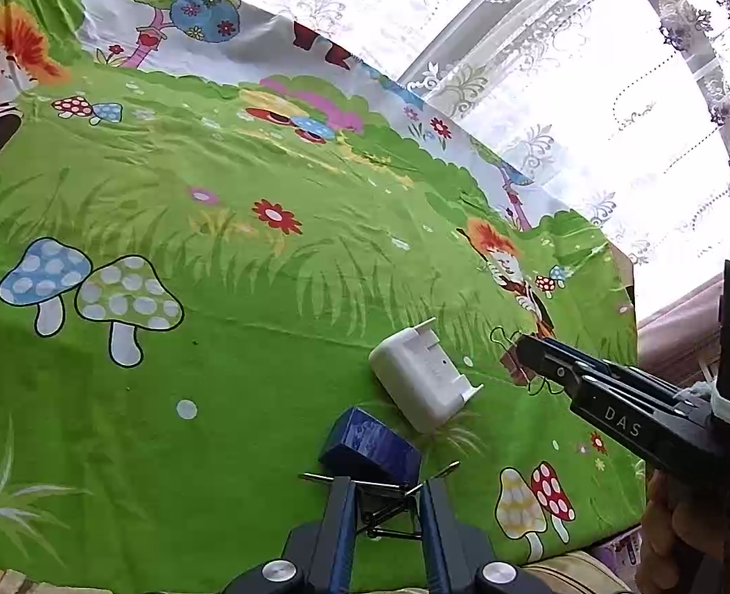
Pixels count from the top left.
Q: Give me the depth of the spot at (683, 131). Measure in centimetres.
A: 66.5cm.
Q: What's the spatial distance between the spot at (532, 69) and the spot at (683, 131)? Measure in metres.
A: 0.354m.
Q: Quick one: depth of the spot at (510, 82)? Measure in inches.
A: 26.0in.
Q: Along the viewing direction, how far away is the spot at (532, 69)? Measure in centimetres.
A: 67.3cm.
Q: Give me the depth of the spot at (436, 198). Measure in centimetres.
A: 53.9cm.
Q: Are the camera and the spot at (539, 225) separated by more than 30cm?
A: Yes.
